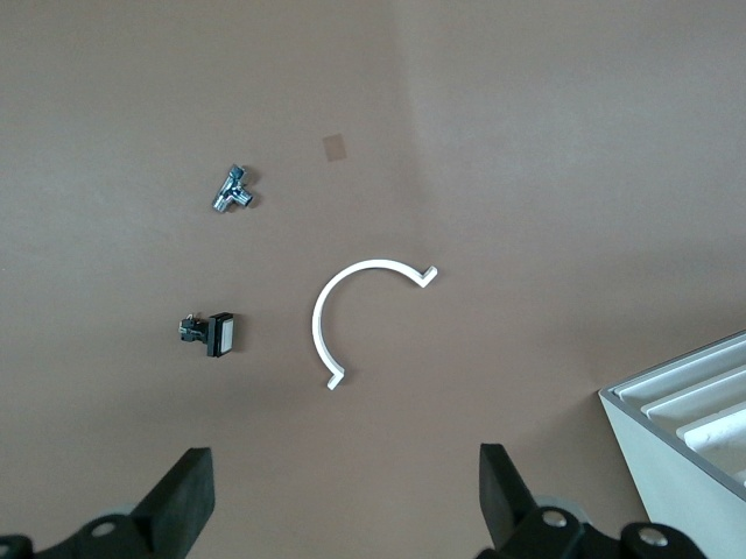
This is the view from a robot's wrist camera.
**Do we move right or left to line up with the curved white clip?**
right

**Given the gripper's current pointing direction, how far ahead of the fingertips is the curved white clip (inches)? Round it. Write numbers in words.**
sixteen inches

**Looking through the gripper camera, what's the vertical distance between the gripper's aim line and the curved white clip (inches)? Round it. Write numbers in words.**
up two inches

